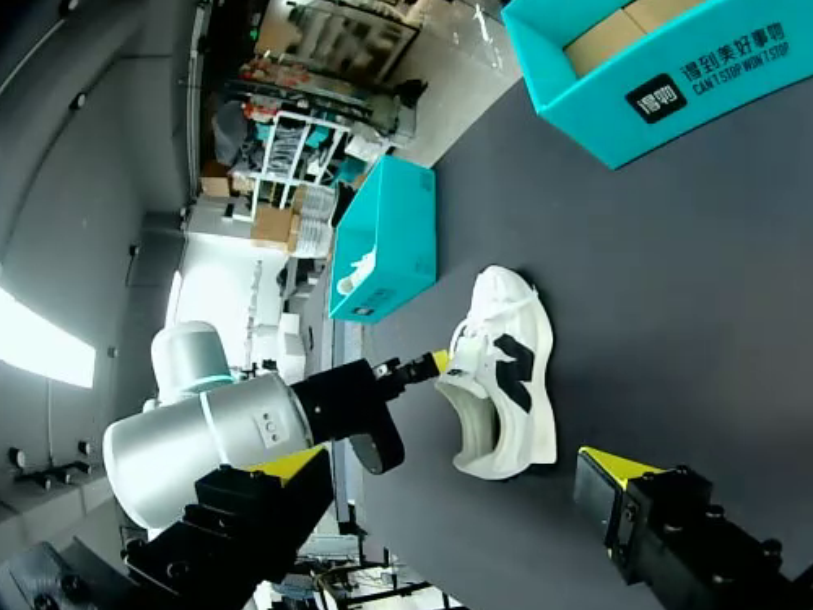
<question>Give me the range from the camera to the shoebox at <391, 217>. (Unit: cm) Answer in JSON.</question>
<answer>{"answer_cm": 66.6}</answer>
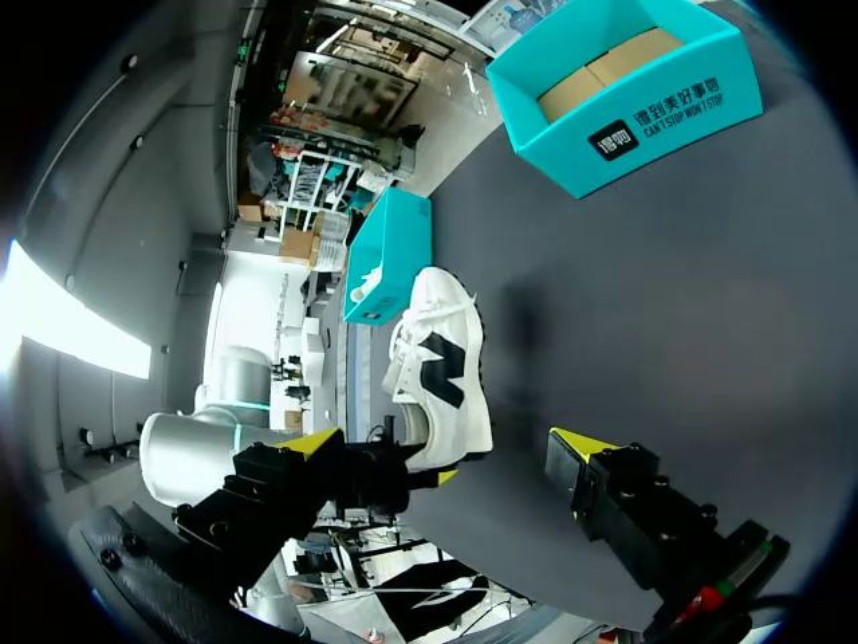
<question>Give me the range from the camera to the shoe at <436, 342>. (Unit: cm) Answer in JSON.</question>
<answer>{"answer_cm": 36.4}</answer>
